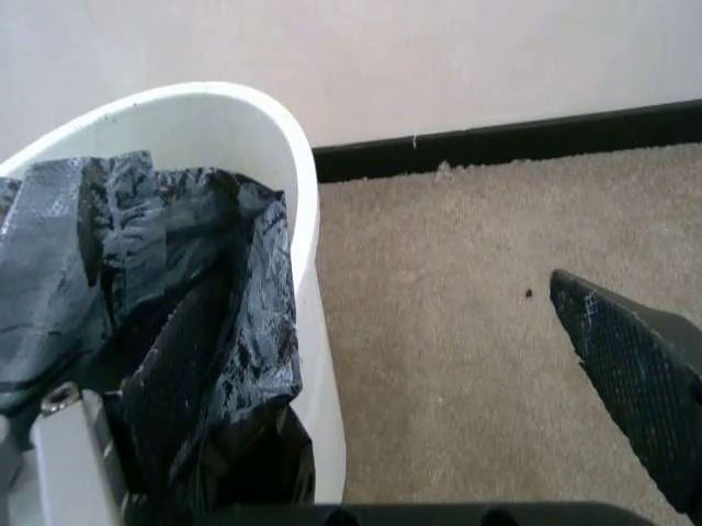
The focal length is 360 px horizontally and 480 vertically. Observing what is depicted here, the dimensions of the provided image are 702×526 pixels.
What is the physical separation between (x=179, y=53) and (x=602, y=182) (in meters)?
0.648

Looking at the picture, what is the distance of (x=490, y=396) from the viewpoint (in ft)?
1.287

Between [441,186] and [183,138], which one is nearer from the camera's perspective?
[183,138]

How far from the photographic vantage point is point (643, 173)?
0.525 metres

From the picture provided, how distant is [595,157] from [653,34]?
136 mm

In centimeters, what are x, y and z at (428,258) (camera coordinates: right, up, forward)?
(11.9, 0.8, 50.9)

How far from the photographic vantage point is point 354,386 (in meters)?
0.425

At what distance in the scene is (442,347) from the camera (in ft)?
1.419

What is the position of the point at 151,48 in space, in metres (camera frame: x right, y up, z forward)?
(-0.283, 0.239, 0.520)

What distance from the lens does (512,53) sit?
491 millimetres

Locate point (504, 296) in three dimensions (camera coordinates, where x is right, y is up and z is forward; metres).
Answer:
(0.204, -0.029, 0.455)

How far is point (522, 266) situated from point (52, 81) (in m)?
0.739

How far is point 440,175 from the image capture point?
59.0cm

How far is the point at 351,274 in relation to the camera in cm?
51.6

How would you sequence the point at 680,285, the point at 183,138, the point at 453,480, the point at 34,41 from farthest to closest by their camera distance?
the point at 34,41
the point at 680,285
the point at 453,480
the point at 183,138

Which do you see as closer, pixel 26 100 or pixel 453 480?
pixel 453 480

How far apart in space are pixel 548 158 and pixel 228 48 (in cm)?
51.2

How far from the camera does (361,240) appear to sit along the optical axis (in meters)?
0.548

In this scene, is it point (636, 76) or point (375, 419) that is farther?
point (636, 76)

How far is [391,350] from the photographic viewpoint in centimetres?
44.3

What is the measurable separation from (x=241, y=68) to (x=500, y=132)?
15.90 inches

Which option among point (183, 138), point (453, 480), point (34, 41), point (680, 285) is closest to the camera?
point (183, 138)

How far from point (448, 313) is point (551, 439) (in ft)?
0.500
